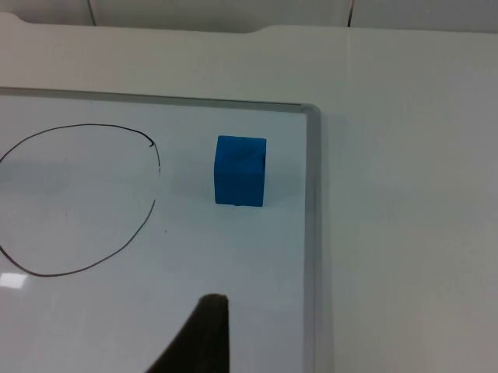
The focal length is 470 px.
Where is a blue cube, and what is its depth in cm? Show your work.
Pixel: (241, 155)
Edges: (237, 205), (241, 137)
Size in the image = √((241 − 237)² + (205 − 137)²) = 68 px
Physical size ≈ 6.8 cm
Distance = focal length × physical size / size in the image = 470 × 6.8 / 68 = 47.0 cm
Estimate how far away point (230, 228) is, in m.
0.460
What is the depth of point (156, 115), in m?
0.571
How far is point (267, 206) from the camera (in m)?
0.478
